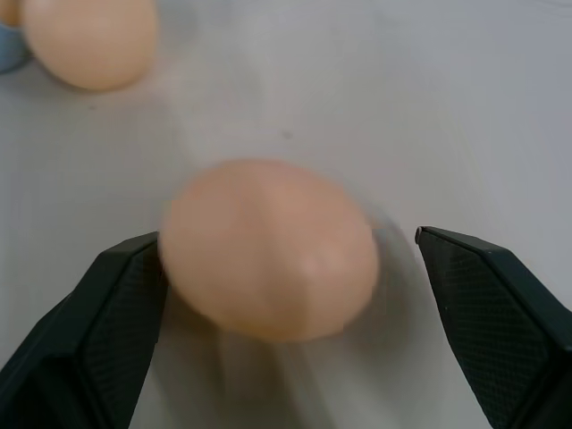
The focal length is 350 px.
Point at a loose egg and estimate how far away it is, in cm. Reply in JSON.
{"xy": [269, 249], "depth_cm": 7.4}
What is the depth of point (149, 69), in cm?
15.5
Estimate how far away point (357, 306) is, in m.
0.092
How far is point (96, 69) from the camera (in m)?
0.122
